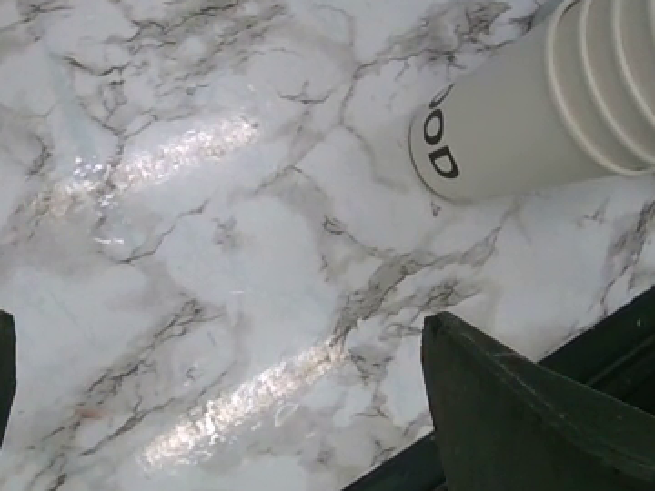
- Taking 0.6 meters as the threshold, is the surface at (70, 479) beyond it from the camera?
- no
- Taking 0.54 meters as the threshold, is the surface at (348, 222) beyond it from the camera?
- no
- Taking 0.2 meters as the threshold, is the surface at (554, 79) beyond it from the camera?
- yes
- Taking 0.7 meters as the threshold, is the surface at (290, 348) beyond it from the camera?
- no
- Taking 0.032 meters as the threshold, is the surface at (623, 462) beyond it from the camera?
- yes
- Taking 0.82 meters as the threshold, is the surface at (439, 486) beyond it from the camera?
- no
